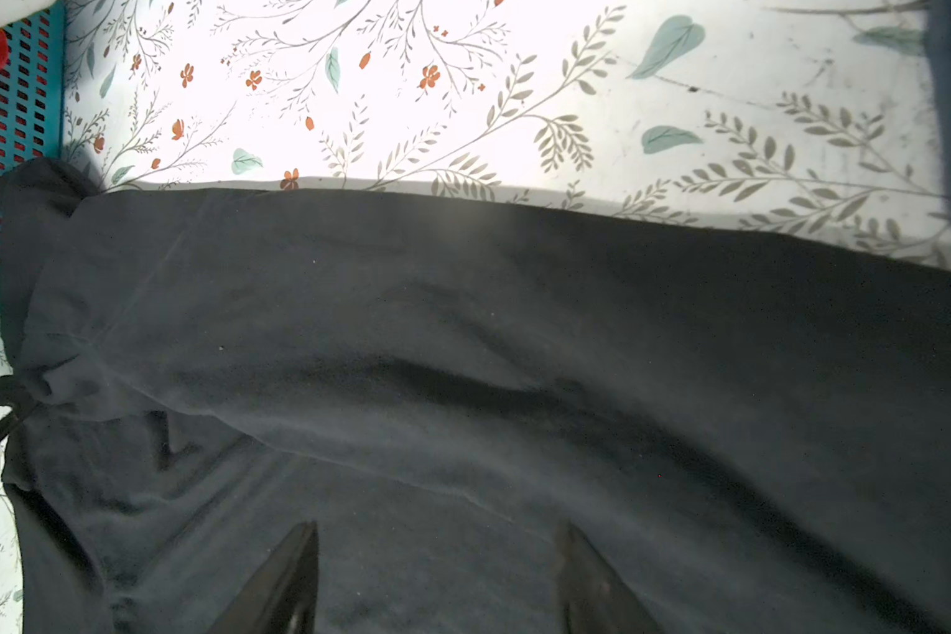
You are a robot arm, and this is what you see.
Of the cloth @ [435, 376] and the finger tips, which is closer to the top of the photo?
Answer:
the cloth @ [435, 376]
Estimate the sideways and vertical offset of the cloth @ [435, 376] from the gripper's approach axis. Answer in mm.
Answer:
1 right and 32 down
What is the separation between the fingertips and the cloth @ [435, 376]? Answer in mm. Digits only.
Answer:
113
